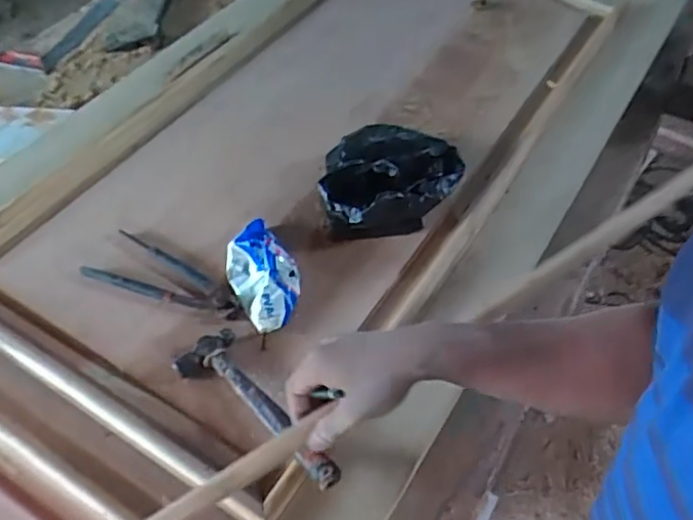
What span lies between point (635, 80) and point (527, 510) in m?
1.02

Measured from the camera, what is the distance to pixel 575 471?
1.58 meters

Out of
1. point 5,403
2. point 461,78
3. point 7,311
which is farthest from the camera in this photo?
point 461,78

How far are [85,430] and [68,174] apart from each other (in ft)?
1.45

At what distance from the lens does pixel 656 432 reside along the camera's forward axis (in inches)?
12.97

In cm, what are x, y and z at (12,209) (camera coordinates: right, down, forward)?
(-47.7, -7.3, 91.2)

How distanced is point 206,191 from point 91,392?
0.35 m

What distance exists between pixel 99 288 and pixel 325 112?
0.72 m

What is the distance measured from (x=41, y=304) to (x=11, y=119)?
1.775ft

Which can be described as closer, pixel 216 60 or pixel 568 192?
pixel 568 192

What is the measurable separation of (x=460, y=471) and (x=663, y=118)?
32.53 inches

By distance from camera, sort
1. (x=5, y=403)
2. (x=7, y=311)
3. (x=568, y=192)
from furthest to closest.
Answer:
(x=568, y=192)
(x=7, y=311)
(x=5, y=403)

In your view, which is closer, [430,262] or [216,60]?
[430,262]

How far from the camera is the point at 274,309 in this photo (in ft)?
2.59

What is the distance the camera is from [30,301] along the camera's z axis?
83.1 centimetres

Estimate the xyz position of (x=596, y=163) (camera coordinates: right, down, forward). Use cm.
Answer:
(41.6, -16.1, 103.8)

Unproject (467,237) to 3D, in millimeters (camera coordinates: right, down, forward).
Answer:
(171, -31, 883)

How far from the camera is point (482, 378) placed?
0.54m

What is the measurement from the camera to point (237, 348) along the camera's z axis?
2.537 ft

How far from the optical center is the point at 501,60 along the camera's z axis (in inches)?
45.98

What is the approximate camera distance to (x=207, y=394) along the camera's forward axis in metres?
0.74

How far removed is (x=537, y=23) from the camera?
1.27 m

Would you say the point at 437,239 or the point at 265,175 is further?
the point at 265,175
